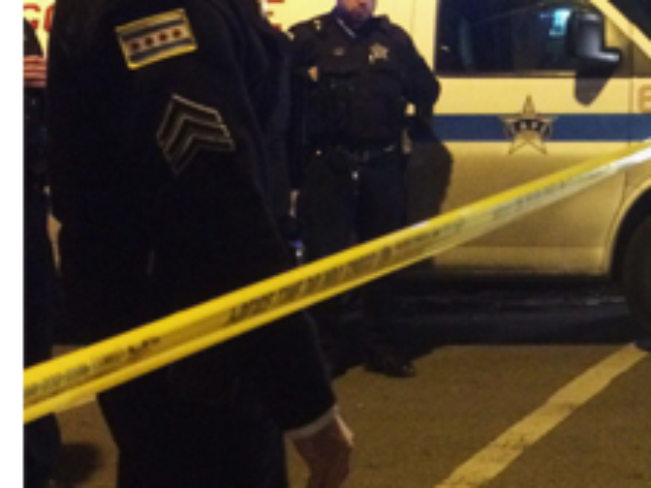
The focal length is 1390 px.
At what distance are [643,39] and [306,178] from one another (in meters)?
1.77

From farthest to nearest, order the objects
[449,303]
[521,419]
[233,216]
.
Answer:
[449,303], [521,419], [233,216]

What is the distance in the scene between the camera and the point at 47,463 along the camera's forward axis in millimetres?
5096

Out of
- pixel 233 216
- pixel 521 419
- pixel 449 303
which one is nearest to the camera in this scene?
pixel 233 216

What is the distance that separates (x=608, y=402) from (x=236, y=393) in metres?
4.19

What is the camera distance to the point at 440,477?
5.17 meters

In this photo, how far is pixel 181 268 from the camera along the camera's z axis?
2035 mm

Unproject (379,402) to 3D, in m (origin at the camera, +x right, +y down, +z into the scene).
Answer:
(0.24, 0.70, 6.31)

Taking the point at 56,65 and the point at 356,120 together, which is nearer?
the point at 56,65

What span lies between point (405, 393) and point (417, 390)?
7 centimetres

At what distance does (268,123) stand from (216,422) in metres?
0.49

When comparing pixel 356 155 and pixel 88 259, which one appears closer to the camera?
pixel 88 259

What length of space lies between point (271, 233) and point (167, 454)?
1.36 feet

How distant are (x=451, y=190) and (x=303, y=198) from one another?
2.75ft

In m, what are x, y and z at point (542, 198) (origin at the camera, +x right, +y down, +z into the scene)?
(0.53, -0.11, 3.41)

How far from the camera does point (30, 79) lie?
4.81m

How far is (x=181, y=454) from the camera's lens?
2211mm

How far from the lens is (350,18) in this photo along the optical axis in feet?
21.4

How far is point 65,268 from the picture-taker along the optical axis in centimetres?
232

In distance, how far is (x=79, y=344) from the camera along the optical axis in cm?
225

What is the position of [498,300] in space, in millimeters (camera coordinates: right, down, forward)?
(1067, 358, 8689)

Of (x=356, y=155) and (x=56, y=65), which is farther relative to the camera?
(x=356, y=155)

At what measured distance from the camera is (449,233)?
2.81 m
